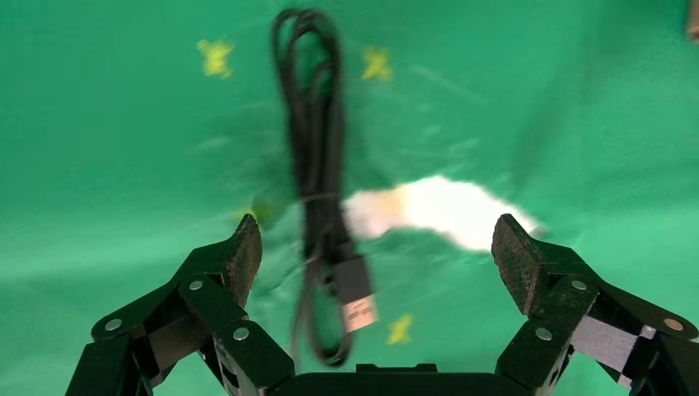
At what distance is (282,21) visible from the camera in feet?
0.491

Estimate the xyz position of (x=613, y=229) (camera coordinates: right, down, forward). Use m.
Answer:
(0.130, 0.014, 0.177)

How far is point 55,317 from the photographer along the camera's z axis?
0.161 metres

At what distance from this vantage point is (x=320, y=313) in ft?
0.557

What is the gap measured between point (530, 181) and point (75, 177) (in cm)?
20.4

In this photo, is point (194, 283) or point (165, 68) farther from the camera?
point (165, 68)

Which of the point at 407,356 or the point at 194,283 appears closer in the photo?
the point at 194,283

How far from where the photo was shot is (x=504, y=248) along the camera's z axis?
137 millimetres

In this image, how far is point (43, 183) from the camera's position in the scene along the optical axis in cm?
15.3

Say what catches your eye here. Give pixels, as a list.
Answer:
- bundled mouse cable (317, 164)

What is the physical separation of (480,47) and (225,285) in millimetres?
143

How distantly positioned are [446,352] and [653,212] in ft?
0.409

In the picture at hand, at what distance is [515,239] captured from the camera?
128 mm

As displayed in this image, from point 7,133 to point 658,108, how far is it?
291 mm

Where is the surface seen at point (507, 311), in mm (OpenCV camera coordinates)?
(77, 54, 178)

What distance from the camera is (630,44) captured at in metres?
0.164

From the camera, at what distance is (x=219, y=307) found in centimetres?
9.0
